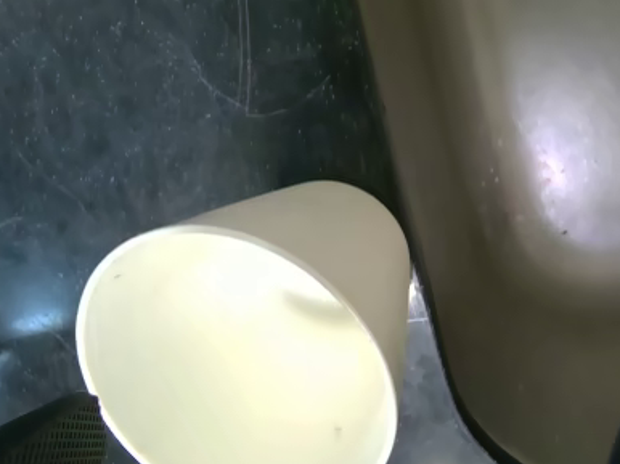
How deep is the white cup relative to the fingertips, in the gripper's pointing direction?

~6.0 cm

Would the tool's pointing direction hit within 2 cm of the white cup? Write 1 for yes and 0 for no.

0

